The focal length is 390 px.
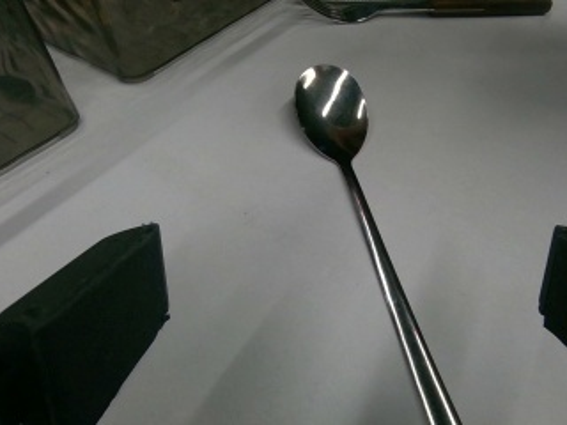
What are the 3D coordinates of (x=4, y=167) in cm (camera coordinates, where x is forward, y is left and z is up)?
(17.1, 11.6, 1.9)

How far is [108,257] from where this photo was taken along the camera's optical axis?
0.072 m

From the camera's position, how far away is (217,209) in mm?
161

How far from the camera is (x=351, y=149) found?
0.179 meters

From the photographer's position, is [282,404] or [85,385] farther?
[282,404]

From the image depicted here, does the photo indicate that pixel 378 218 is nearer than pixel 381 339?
No

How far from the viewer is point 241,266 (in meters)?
0.146

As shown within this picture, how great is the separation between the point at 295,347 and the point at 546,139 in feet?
0.563

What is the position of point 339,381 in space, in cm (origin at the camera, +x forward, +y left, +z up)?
(12.0, -1.8, -5.4)

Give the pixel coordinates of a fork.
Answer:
[422, 7]

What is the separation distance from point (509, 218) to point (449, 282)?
1.83 inches

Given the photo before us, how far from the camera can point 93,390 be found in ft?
0.214

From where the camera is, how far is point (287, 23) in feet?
0.830

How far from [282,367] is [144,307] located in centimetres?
6.0

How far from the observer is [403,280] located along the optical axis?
5.57 inches

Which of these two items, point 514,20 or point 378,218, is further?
point 514,20

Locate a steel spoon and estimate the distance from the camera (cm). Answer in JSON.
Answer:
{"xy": [333, 110], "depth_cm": 18.1}

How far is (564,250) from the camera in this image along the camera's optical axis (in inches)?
2.75

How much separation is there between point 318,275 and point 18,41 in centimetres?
14.2
